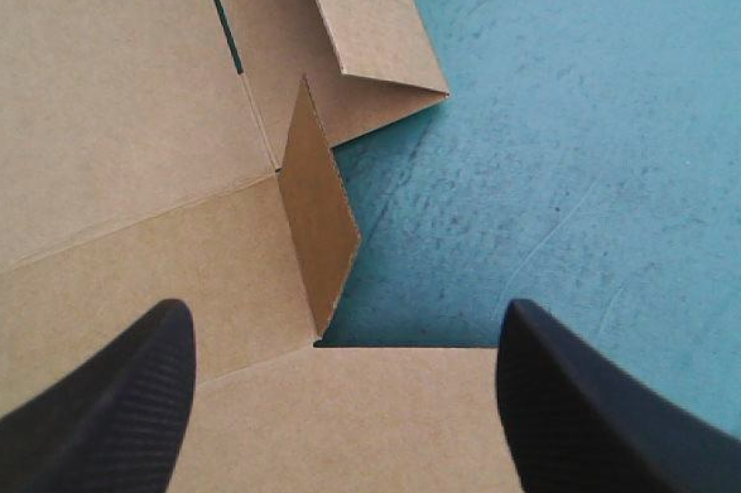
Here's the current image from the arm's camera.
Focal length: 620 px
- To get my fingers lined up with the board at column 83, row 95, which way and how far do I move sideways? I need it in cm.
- 14.8cm to the left
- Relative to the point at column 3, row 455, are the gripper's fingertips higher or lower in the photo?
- higher
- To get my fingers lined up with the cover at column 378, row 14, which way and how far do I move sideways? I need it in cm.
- 1.7cm to the right
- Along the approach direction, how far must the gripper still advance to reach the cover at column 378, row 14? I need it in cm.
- 18.6cm
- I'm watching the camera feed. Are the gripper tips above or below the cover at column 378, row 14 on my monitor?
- below
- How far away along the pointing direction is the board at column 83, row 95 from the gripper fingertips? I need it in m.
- 0.255m
